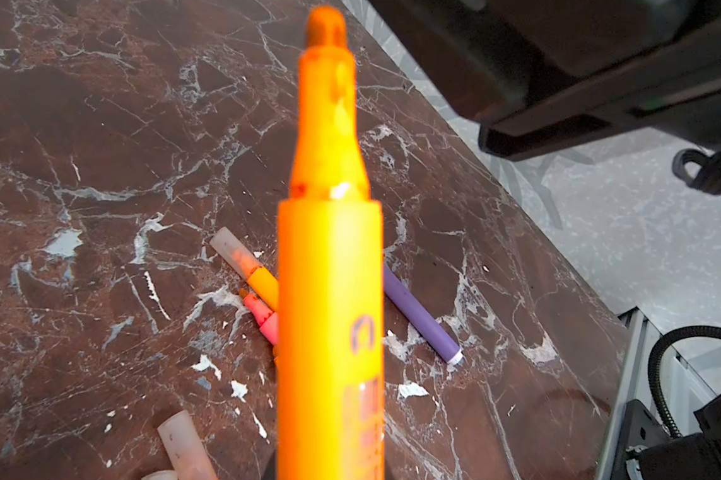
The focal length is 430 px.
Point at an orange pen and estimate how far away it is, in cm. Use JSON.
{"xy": [330, 219], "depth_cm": 5.9}
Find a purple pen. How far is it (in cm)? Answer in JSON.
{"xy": [398, 292], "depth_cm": 34.8}
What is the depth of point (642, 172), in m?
0.590
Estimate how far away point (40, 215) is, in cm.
24.1
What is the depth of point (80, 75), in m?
0.319
